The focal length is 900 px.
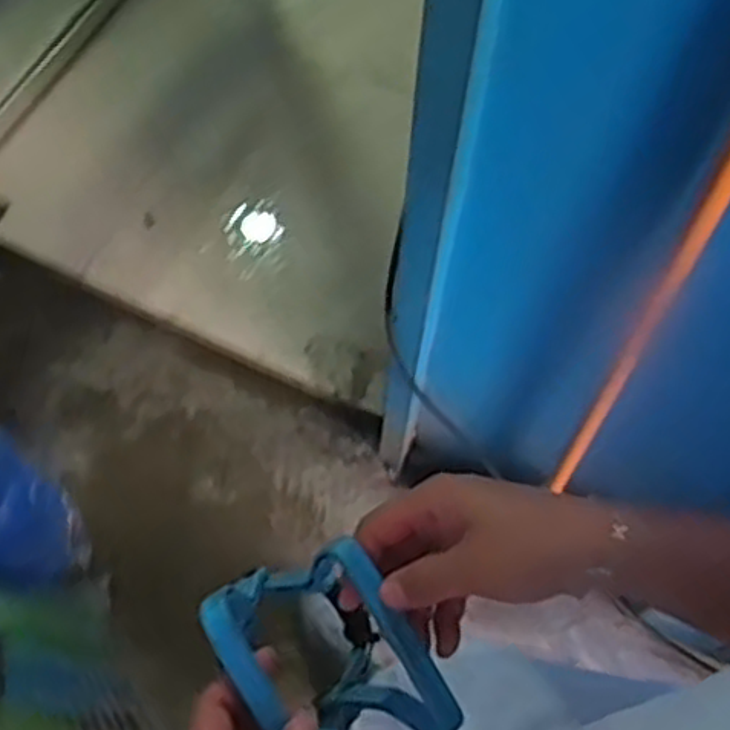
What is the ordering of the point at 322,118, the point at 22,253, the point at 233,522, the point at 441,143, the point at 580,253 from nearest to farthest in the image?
the point at 441,143
the point at 580,253
the point at 233,522
the point at 22,253
the point at 322,118

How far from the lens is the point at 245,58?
5.652 ft

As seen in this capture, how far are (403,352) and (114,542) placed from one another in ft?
2.118

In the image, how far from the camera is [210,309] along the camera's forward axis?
1578 millimetres

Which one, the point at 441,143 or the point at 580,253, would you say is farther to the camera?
the point at 580,253

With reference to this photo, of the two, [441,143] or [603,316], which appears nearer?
[441,143]

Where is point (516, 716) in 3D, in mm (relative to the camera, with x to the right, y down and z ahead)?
(114, 264, 710)

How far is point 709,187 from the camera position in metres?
0.675

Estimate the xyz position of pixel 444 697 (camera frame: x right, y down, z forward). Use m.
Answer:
(0.039, 0.162, 0.459)

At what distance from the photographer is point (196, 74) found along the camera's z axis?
1.694m

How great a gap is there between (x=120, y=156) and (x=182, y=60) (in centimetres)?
23.7

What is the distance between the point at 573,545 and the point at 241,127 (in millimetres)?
1457

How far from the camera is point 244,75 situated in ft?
5.665

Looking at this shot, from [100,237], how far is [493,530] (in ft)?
4.288

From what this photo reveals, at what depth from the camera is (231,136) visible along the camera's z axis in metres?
1.723

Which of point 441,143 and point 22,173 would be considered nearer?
point 441,143

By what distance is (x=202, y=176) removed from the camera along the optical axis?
66.57 inches

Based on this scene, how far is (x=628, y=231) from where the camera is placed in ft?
2.536

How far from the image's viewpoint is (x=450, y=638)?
18.80 inches

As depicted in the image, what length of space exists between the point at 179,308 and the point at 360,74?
58.5cm

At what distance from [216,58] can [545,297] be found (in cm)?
108.4

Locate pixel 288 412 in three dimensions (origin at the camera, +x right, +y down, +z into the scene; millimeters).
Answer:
(-128, 77, 1504)

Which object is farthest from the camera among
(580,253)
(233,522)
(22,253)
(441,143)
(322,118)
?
(322,118)
